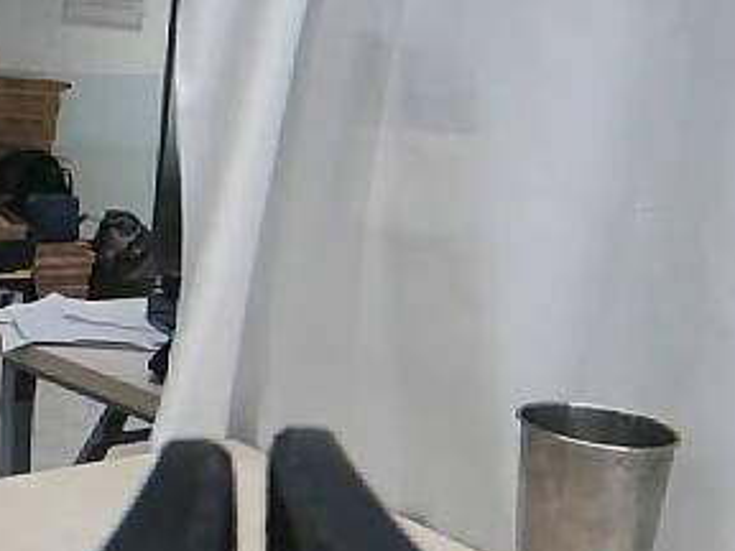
Between the spot at (652, 332) and the spot at (34, 348), what's the distance?
a. 19.6 inches
b. 55.9 inches
c. 11.6 inches
d. 33.1 inches
=> d
how far away is the spot at (473, 49) from the camera in this shot
a. 59.0 inches
b. 36.0 inches
=> b
Can you tell how far the spot at (731, 345) is from the camera?
a. 17.7 inches
b. 9.8 inches
c. 32.0 inches
=> c
How much distance separates the camera from the spot at (356, 90)?
a. 82.0 inches
b. 18.5 inches
c. 38.9 inches
=> c
Depth reading at the spot at (652, 332)?
a. 70.2 inches
b. 33.2 inches
c. 313.9 inches
d. 148.5 inches
=> b
what is distance of the spot at (210, 213) to the camera
a. 63.8 inches
b. 27.1 inches
c. 41.6 inches
d. 17.7 inches
=> c
